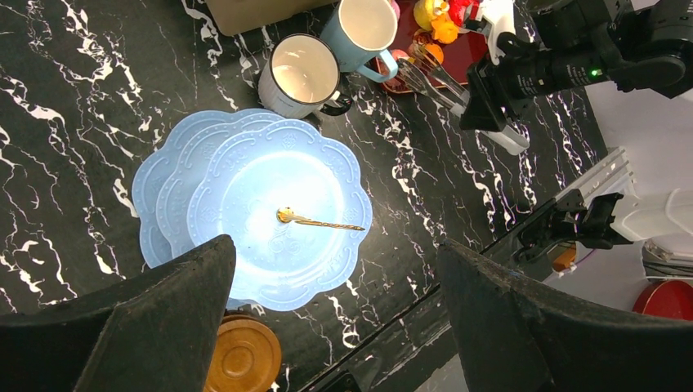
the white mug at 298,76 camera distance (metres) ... 0.425
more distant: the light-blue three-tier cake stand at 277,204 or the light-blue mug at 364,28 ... light-blue mug
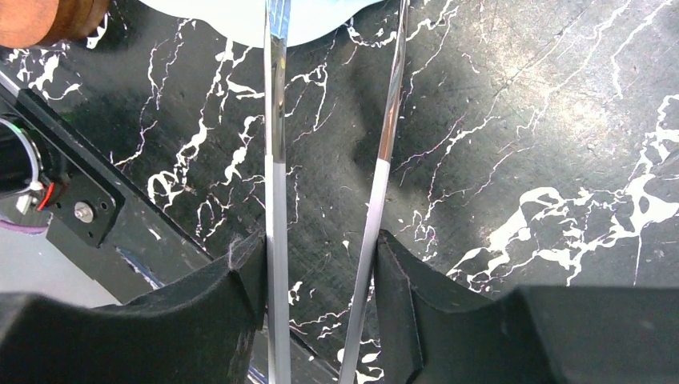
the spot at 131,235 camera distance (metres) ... 0.311
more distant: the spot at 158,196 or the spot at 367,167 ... spot at 158,196
